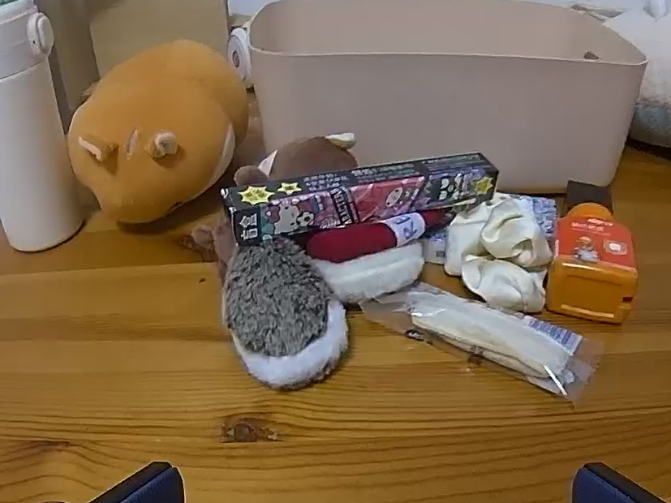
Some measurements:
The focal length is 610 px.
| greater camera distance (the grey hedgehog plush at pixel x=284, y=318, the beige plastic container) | The beige plastic container |
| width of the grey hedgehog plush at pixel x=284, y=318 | 54 millimeters |
